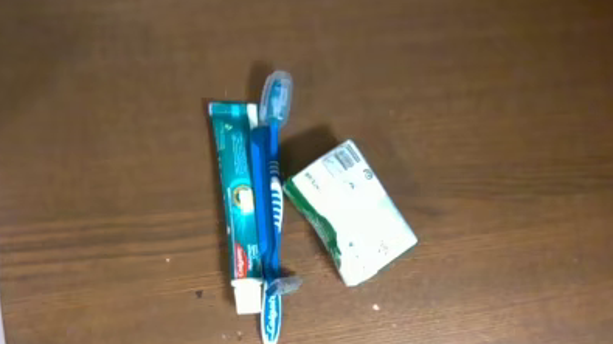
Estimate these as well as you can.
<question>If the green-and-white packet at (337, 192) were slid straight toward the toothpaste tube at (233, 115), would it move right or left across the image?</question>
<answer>Left</answer>
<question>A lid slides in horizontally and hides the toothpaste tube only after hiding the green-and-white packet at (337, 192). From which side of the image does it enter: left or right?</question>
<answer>Right</answer>
